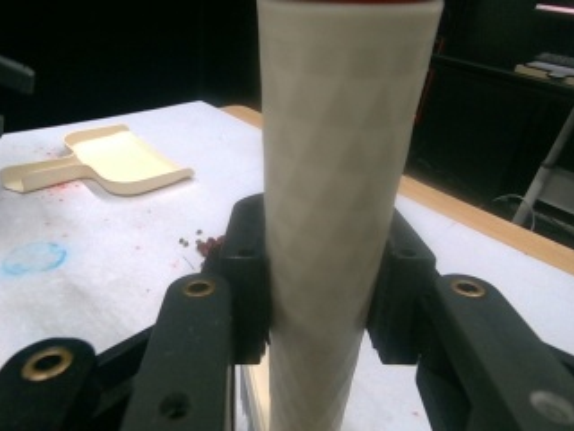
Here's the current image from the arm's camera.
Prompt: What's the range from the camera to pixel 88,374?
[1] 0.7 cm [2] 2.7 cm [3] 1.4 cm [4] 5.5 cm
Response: [4] 5.5 cm

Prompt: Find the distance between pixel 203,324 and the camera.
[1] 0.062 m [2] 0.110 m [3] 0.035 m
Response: [1] 0.062 m

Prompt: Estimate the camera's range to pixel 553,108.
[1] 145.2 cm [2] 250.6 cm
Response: [1] 145.2 cm

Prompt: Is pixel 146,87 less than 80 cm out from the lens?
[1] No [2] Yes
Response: [1] No

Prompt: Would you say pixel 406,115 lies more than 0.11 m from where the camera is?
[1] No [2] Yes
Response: [1] No

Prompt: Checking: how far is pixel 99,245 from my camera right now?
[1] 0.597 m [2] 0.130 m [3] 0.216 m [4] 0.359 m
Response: [4] 0.359 m

